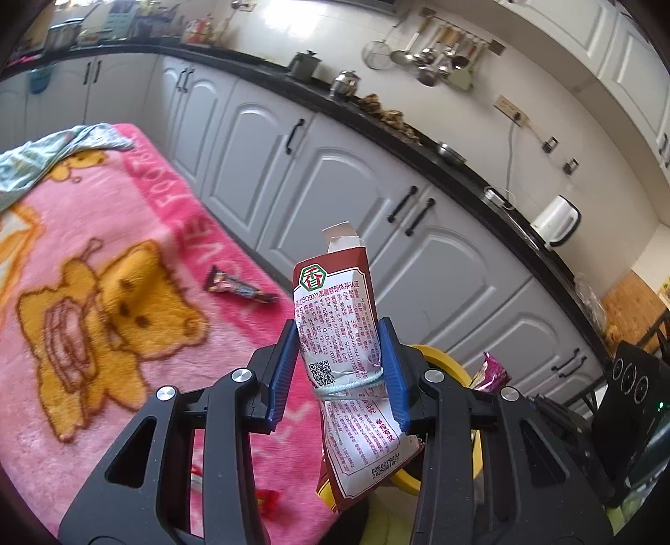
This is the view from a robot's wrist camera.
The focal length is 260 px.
viewer distance to the spot at pixel <473, 291> - 26.3 inches
the spot at pixel <509, 102> camera range - 30.5 inches
the spot at pixel <505, 184> z-depth - 37.1 inches
depth order the spot at pixel <405, 86> vs the spot at pixel <234, 82> - farther - the spot at pixel <405, 86>
